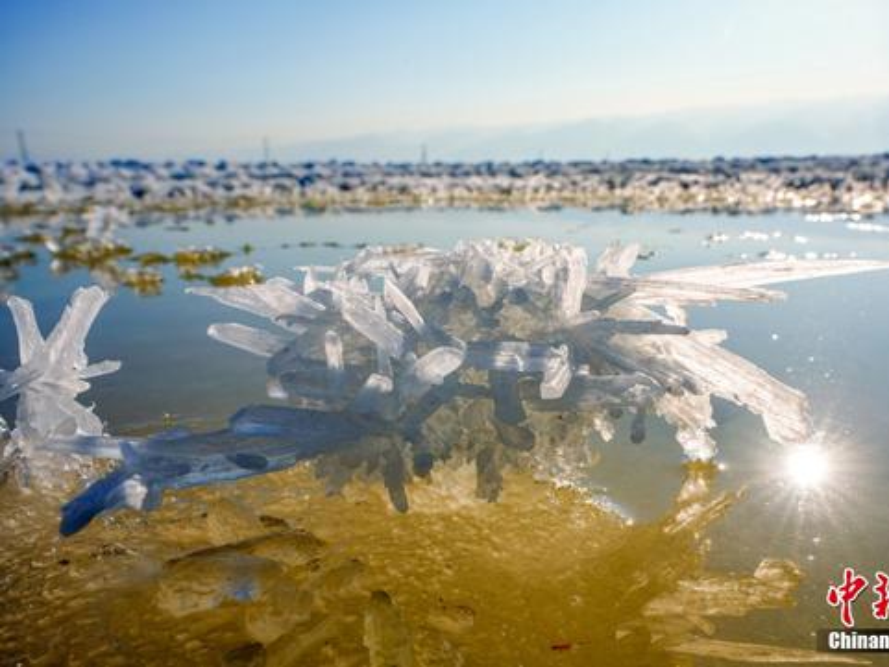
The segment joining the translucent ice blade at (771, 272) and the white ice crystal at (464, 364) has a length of 13.3 centimeters.
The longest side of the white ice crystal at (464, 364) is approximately 26.3 centimeters.
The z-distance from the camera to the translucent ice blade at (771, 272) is 34.9 centimeters.
